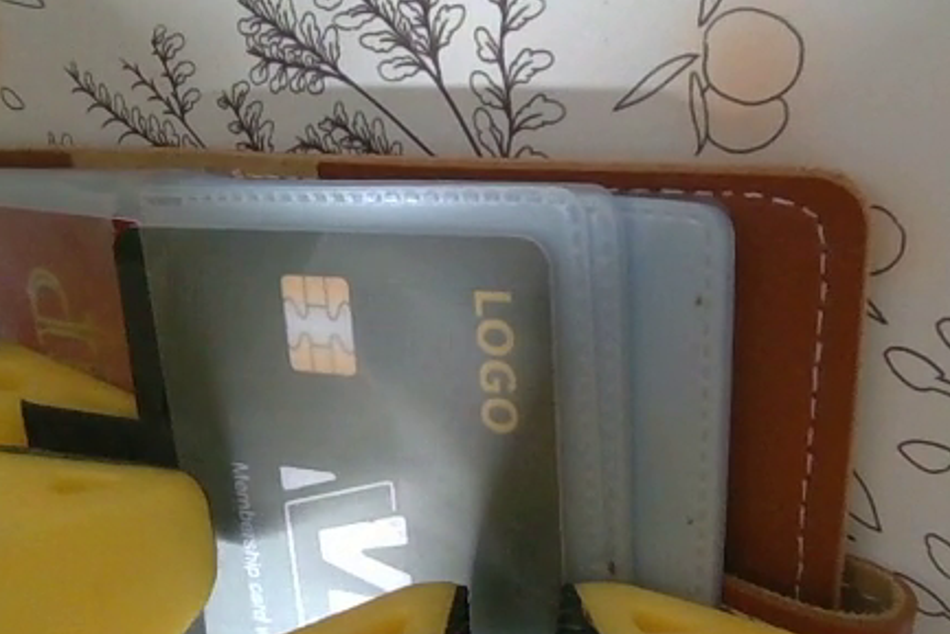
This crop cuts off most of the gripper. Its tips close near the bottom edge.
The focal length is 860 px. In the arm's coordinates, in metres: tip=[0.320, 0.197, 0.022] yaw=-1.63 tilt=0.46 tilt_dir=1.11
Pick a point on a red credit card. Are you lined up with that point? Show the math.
Red credit card: at (12, 286)
Going straight down, the gripper lands at: (524, 619)
Gap right in the picture ≈ -0.079 m
Gap up in the picture ≈ 0.030 m
Picture right, in the arm's axes = (cos(yaw), sin(yaw)) = (cos(-1.63), sin(-1.63)) = (-0.059, -0.998)
Picture up, in the arm's axes = (-sin(yaw), cos(yaw)) = (0.998, -0.059)
Move = gap right × picture right + gap up × picture up = -0.079 × (-0.059, -0.998) + 0.030 × (0.998, -0.059) = (0.035, 0.077) m
Target = tip + move = (0.320, 0.197) + (0.035, 0.077) = (0.355, 0.274) m
Distance to move = √(0.035² + 0.077²) = 0.085 m
Lined up (within 0.02 m)? 0.085 ≥ 0.02, so no
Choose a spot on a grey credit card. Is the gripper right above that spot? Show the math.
Grey credit card: at (398, 402)
Going straight down, the gripper lands at: (524, 619)
Gap right in the picture ≈ -0.013 m
Gap up in the picture ≈ 0.024 m
Picture right, in the arm's axes = (cos(yaw), sin(yaw)) = (cos(-1.63), sin(-1.63)) = (-0.059, -0.998)
Picture up, in the arm's axes = (-sin(yaw), cos(yaw)) = (0.998, -0.059)
Move = gap right × picture right + gap up × picture up = -0.013 × (-0.059, -0.998) + 0.024 × (0.998, -0.059) = (0.025, 0.012) m
Target = tip + move = (0.320, 0.197) + (0.025, 0.012) = (0.345, 0.209) m
Distance to move = √(0.025² + 0.012²) = 0.028 m
Lined up (within 0.02 m)? 0.028 ≥ 0.02, so no
